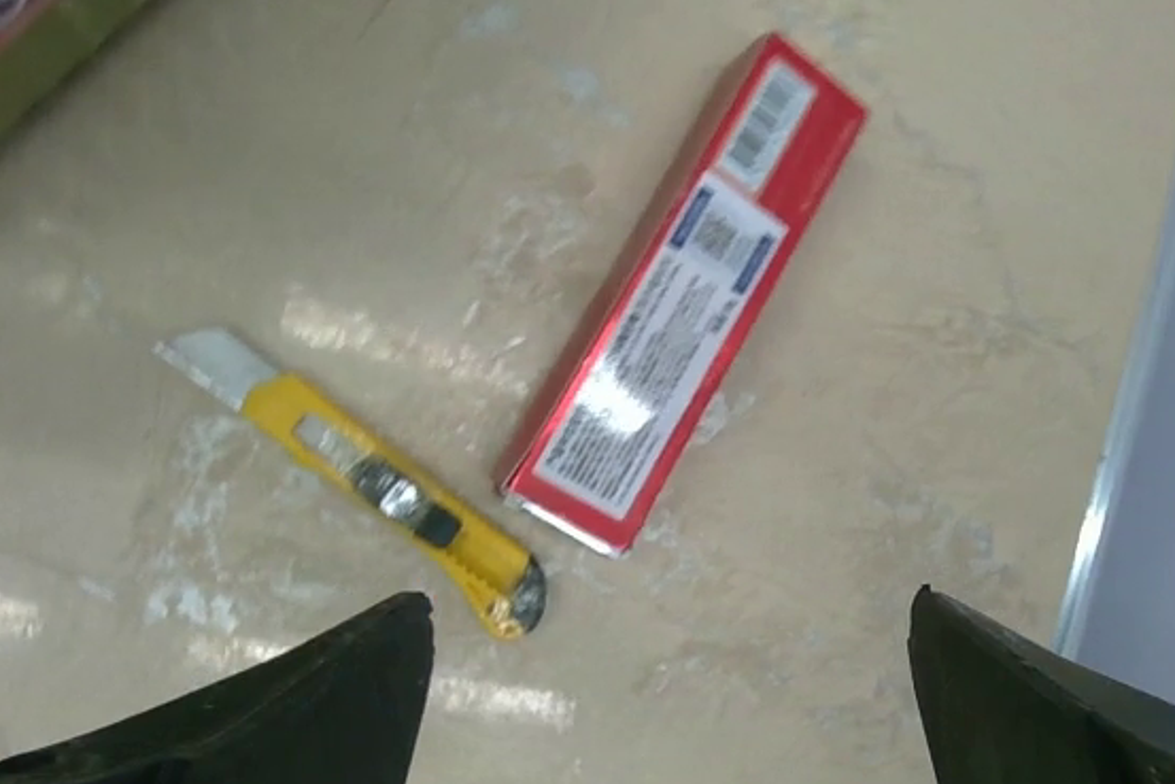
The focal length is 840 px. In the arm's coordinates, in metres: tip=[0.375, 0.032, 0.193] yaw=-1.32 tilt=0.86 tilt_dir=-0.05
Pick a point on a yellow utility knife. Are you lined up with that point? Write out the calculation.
Yellow utility knife: at (485, 561)
Going straight down, the gripper lands at: (521, 524)
Offset right in the picture ≈ -0.015 m
Offset up in the picture ≈ -0.013 m
Picture right, in the arm's axes = (cos(yaw), sin(yaw)) = (cos(-1.32), sin(-1.32)) = (0.248, -0.969)
Picture up, in the arm's axes = (-sin(yaw), cos(yaw)) = (0.969, 0.248)
Move = offset right × picture right + offset up × picture up = -0.015 × (0.248, -0.969) + (-0.013) × (0.969, 0.248) = (-0.016, 0.011) m
Target = tip + move = (0.375, 0.032) + (-0.016, 0.011) = (0.359, 0.043) m
Length of the move = √((-0.016)² + 0.011²) = 0.019 m
Lined up (within 0.02 m)? 0.019 < 0.02, so yes
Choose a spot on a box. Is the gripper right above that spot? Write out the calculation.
Box: at (608, 423)
Going straight down, the gripper lands at: (521, 524)
Offset right in the picture ≈ 0.024 m
Offset up in the picture ≈ 0.037 m
Picture right, in the arm's axes = (cos(yaw), sin(yaw)) = (cos(-1.32), sin(-1.32)) = (0.248, -0.969)
Picture up, in the arm's axes = (-sin(yaw), cos(yaw)) = (0.969, 0.248)
Move = offset right × picture right + offset up × picture up = 0.024 × (0.248, -0.969) + 0.037 × (0.969, 0.248) = (0.042, -0.014) m
Target = tip + move = (0.375, 0.032) + (0.042, -0.014) = (0.417, 0.018) m
Length of the move = √(0.042² + (-0.014)²) = 0.044 m
Lined up (within 0.02 m)? 0.044 ≥ 0.02, so no
